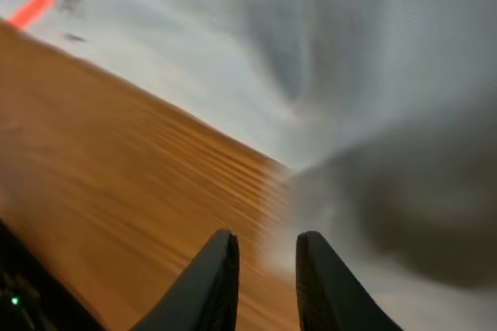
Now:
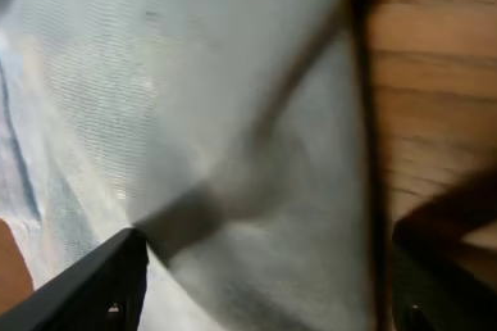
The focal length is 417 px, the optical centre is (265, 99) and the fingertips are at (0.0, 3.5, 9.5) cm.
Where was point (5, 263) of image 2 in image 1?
[128, 177]
